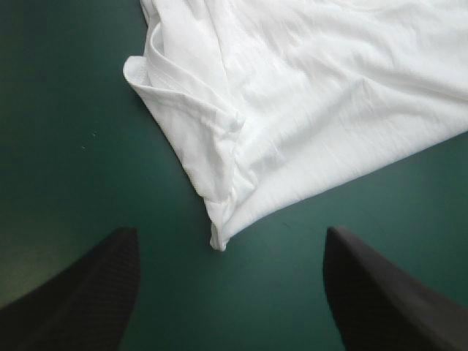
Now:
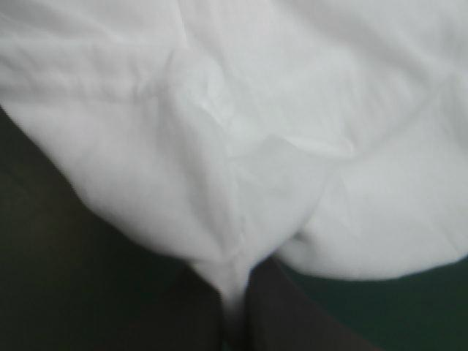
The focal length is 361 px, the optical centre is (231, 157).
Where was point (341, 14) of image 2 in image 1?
[308, 52]
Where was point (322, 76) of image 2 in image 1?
[301, 81]
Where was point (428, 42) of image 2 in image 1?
[356, 66]
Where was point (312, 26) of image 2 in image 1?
[294, 58]
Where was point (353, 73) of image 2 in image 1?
[317, 81]
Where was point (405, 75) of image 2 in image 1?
[345, 82]
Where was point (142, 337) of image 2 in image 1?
on the gripper
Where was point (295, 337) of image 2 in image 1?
on the gripper
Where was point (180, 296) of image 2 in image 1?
on the gripper
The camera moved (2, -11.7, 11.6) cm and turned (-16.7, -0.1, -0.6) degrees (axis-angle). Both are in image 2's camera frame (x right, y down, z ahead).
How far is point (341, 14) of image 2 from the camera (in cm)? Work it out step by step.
Same point in image 1: (308, 52)
Lens distortion: small
Without the rotation = (308, 52) rotated by (16.7, 0.1, 0.6) degrees = (322, -76)
Shift in y = -76 - 14 = -90 px
Pixels from centre = -76 - 157 = -233 px
Depth = (focal length * move down - pixels from centre * move ahead) / shift = (361 * (-11.7) - (-233) * 11.6) / (-90) = (-4223.7 - (-2702.8)) / (-90) = -1520.9 / (-90) = 16.9 cm
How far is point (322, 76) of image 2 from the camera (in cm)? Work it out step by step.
Same point in image 1: (301, 81)
Lens distortion: small
Without the rotation = (301, 81) rotated by (16.7, 0.1, 0.6) degrees = (311, -39)
Shift in y = -39 - 76 = -115 px
Pixels from centre = -39 - 157 = -196 px
Depth = (focal length * move down - pixels from centre * move ahead) / shift = (361 * (-11.7) - (-196) * 11.6) / (-115) = (-4223.7 - (-2273.6)) / (-115) = -1950.1 / (-115) = 17.0 cm
